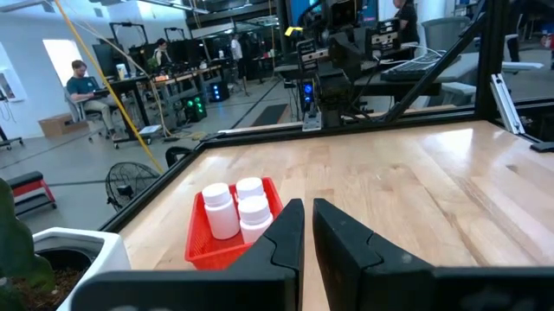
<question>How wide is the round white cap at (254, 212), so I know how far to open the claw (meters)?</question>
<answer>0.035</answer>
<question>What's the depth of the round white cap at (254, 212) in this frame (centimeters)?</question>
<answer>31.9</answer>
